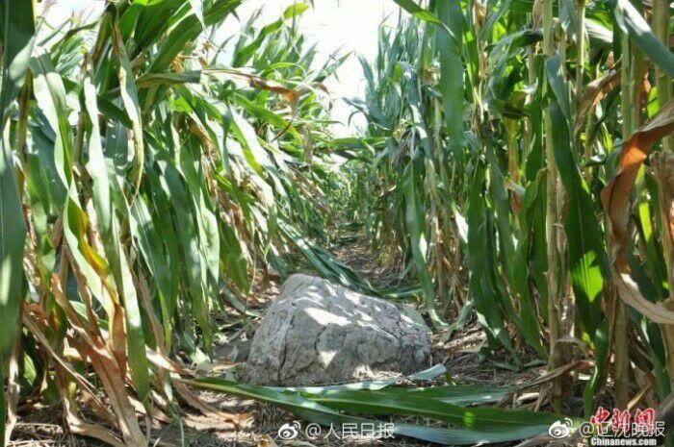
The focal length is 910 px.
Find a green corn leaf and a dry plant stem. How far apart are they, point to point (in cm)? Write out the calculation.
Green corn leaf: pixel (116, 244), depth ≈ 162.4 cm
Dry plant stem: pixel (620, 306), depth ≈ 160.7 cm
Offset in the image plane ≈ 90.4 cm
Depth offset = 162.4 - 160.7 = 1.7 cm
Straight-line distance = sqrt(offset in the image plane^2 + depth offset^2) = sqrt(90.4^2 + 1.7^2) = 90.4 cm
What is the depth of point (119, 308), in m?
1.623
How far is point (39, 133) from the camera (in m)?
1.958
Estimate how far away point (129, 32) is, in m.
1.956
